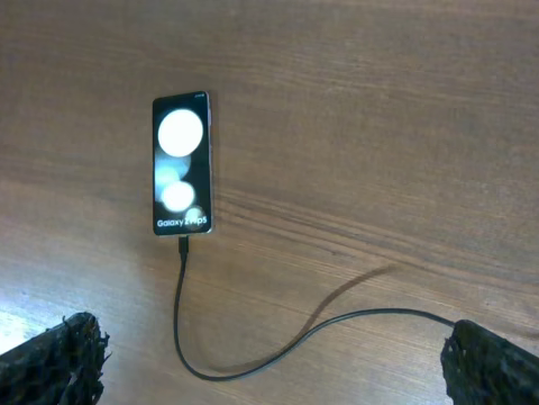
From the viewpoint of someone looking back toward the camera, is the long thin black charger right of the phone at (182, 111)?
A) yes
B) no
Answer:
B
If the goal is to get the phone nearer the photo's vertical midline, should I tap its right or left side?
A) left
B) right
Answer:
A
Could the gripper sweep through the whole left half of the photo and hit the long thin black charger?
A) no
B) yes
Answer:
A
